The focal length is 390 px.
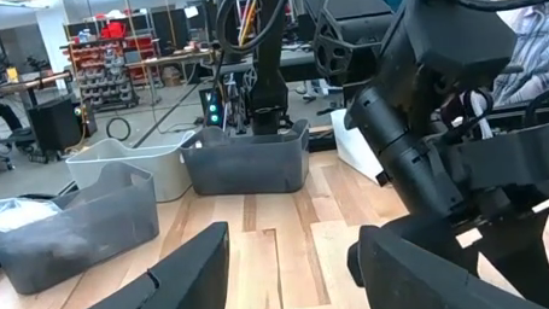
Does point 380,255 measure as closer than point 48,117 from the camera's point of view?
Yes

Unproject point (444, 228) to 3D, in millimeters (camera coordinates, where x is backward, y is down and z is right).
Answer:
(-239, 45, 103)

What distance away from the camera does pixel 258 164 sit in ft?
1.80

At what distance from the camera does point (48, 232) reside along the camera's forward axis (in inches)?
15.68

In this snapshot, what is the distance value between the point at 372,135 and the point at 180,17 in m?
3.73

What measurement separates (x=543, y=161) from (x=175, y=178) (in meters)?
0.46

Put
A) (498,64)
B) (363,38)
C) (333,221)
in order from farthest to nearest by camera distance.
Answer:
1. (333,221)
2. (363,38)
3. (498,64)

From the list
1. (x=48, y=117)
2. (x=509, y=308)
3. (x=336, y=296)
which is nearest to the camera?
(x=509, y=308)

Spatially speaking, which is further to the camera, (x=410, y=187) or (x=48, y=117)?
(x=48, y=117)

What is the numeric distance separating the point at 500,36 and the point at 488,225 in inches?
4.51

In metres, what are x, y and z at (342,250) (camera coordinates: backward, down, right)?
(-0.417, 0.103, 0.072)

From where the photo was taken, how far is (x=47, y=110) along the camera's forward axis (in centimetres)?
313.8

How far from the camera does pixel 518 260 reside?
256 mm

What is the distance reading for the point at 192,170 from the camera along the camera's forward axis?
0.57m

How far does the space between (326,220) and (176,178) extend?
233 mm

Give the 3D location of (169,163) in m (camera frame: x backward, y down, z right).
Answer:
(-0.561, 0.013, -0.153)

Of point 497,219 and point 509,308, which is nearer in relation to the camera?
point 509,308

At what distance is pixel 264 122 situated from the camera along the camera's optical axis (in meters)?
0.68

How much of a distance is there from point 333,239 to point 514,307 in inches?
15.06

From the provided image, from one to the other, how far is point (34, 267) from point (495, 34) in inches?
17.88

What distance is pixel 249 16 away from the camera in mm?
599

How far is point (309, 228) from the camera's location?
0.47 meters

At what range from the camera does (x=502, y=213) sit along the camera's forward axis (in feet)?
0.80
